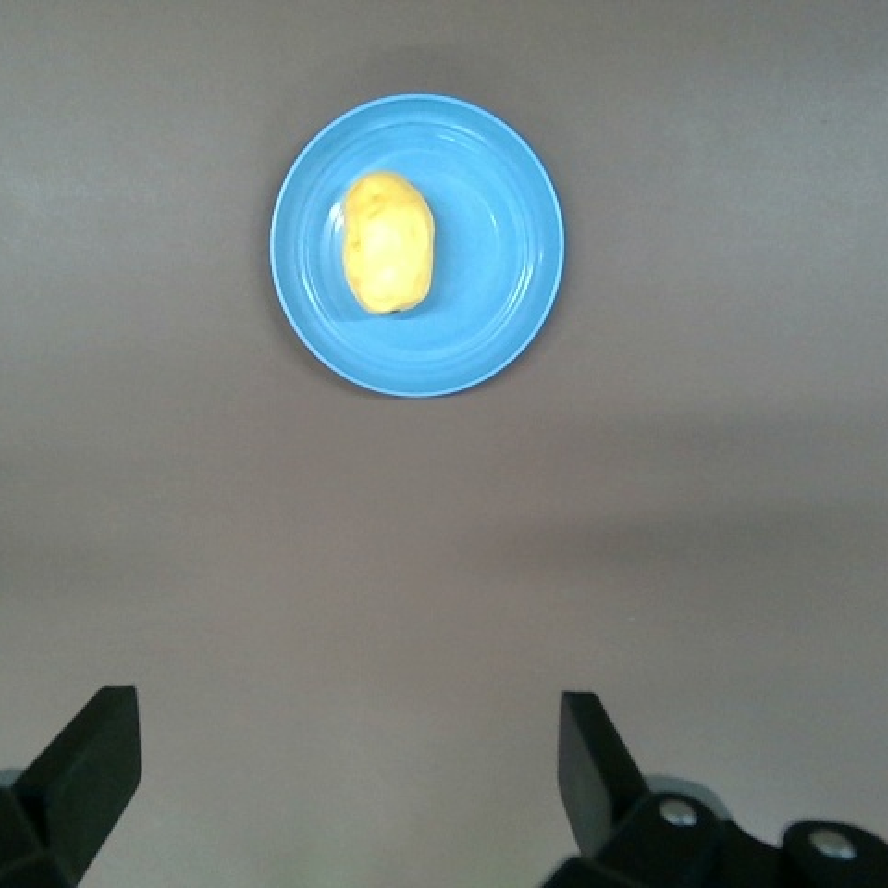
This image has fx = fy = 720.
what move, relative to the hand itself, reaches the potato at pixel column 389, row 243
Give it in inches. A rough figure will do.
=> Right 0 inches, up 6 inches, forward 12 inches
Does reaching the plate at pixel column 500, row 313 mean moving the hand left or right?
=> Right
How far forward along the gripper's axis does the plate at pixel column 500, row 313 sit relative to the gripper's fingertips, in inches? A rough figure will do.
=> Approximately 14 inches
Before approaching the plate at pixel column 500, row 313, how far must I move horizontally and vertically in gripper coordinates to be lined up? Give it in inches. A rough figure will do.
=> Right 3 inches, up 4 inches
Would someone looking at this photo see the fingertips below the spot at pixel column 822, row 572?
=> Yes
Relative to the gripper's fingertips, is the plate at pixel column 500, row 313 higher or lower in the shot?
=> Higher
